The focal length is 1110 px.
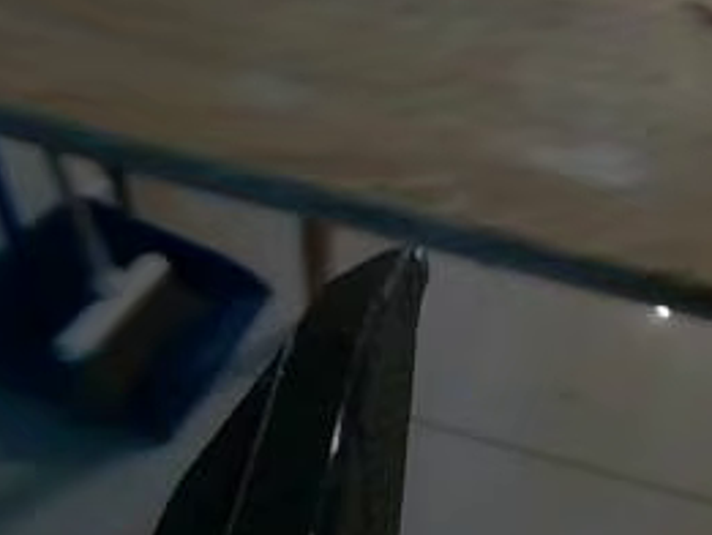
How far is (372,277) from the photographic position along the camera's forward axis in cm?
10.4

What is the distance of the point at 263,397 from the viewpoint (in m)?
0.090

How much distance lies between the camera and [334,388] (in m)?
0.086

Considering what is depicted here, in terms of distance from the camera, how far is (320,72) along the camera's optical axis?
329 millimetres

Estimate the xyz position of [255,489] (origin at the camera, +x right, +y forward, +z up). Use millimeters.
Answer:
(-6, 80, -14)

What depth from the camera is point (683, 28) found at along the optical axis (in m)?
0.340

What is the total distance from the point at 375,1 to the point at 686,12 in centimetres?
10.3

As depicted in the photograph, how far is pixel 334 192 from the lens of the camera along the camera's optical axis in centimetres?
27.9

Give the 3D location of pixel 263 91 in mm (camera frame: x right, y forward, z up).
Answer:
(-26, 322, 50)

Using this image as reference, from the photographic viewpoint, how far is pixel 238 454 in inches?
3.31

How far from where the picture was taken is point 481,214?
0.264 meters

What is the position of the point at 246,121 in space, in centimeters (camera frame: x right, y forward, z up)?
(-2.9, 30.7, 4.0)

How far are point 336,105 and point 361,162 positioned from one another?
0.105 ft

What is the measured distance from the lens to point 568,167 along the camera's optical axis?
27.8cm
